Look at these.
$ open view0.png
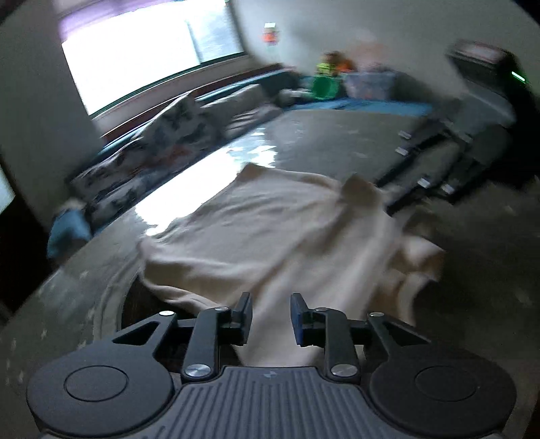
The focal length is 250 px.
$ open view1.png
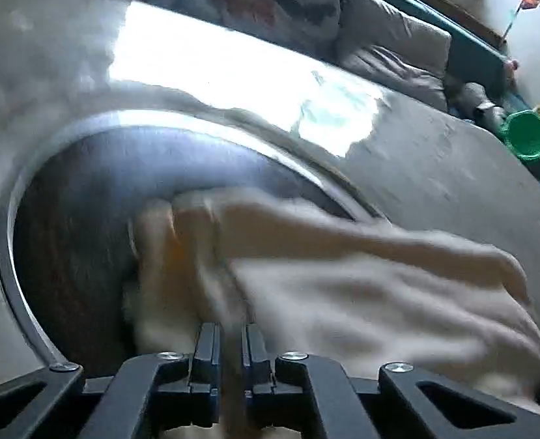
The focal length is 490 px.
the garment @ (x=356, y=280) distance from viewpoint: 8.6 inches
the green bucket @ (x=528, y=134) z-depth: 81.2 inches
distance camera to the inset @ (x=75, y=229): 8.5 inches
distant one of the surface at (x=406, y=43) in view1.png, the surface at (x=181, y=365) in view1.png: the surface at (x=406, y=43) in view1.png
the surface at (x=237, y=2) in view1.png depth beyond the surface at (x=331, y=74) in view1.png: 41.3 inches
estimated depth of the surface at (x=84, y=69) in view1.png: 12.6 inches
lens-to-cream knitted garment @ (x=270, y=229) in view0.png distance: 11.8 inches
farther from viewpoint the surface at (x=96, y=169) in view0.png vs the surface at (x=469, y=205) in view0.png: the surface at (x=96, y=169) in view0.png
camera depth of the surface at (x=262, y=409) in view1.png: 3.9 inches
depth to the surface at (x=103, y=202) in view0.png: 50.9 inches
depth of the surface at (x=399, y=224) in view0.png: 8.9 inches
